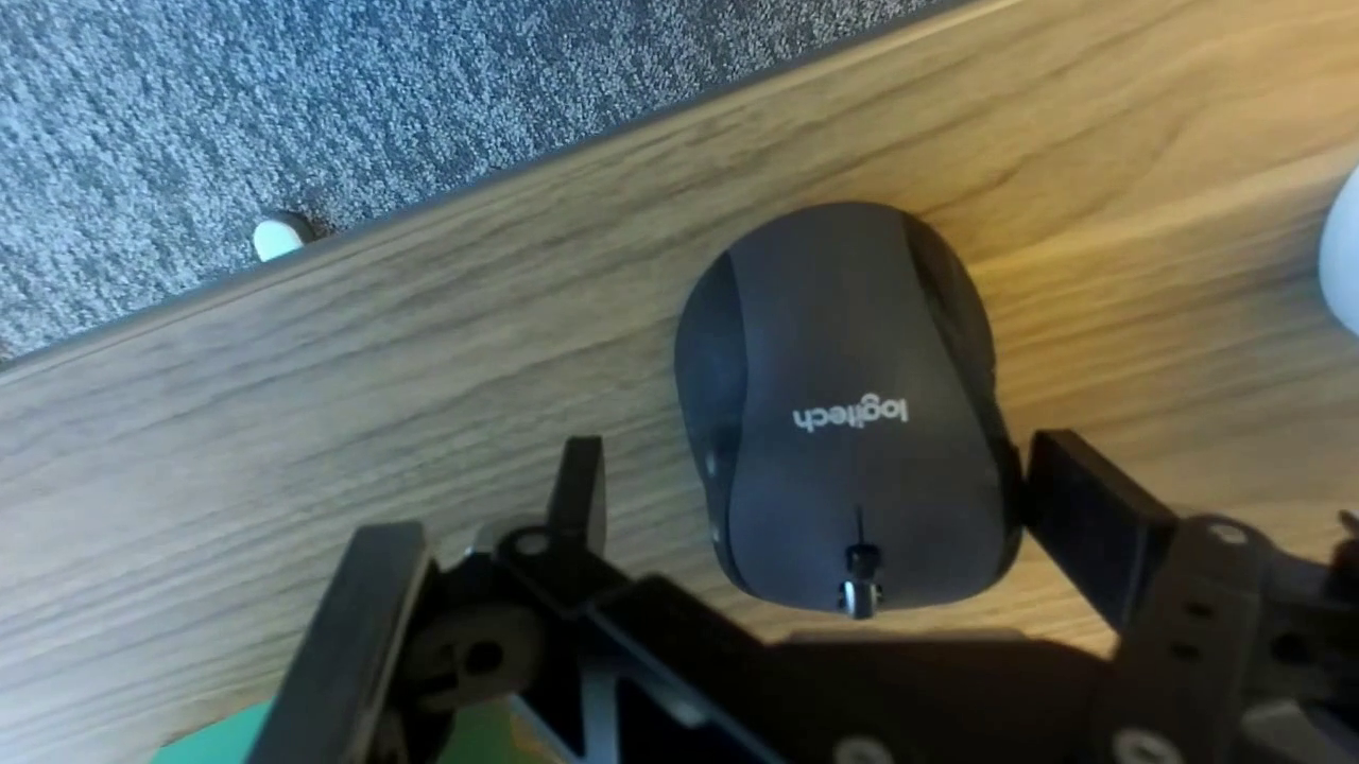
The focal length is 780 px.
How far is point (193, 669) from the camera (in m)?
0.232
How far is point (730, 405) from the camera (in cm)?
15.7
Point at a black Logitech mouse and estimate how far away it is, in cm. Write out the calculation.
Position in the image: (856, 454)
Edges: (802, 210), (886, 607)
Apparent size = √((886 - 802)² + (607 - 210)²) = 406 px
Real size ≈ 8.2 cm
Distance from the camera = focal length × real size / apparent size = 780 × 8.2 / 406 = 15.8 cm
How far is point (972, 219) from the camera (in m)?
0.165
